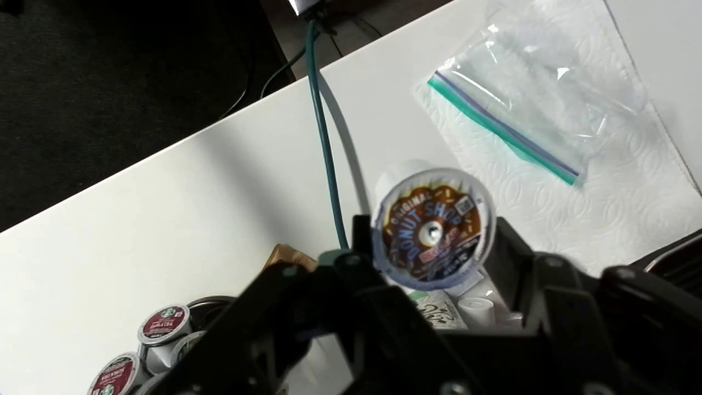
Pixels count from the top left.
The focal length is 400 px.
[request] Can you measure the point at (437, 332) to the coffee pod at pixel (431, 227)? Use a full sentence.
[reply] The distance separating the point at (437, 332) and the coffee pod at pixel (431, 227) is roughly 6.2 cm.
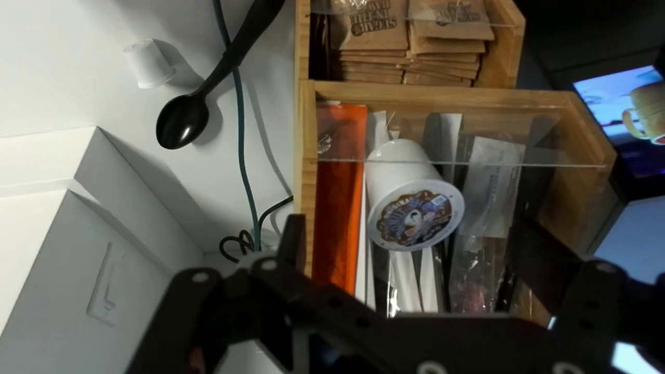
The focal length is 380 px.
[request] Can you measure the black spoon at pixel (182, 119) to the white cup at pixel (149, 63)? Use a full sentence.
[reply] The distance separating the black spoon at pixel (182, 119) and the white cup at pixel (149, 63) is roughly 9.8 cm.
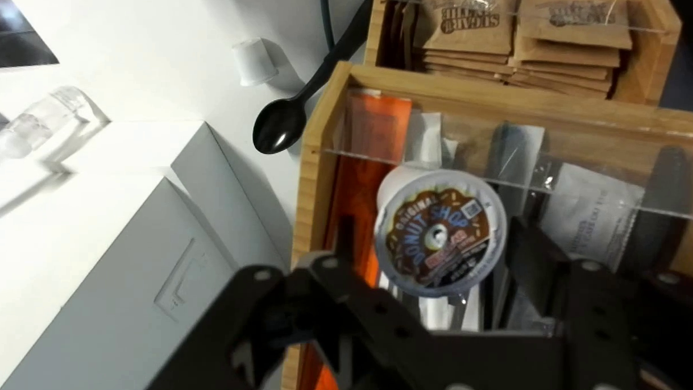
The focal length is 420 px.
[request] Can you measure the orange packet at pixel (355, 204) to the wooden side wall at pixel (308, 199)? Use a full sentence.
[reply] The distance separating the orange packet at pixel (355, 204) and the wooden side wall at pixel (308, 199) is roughly 3.3 cm.
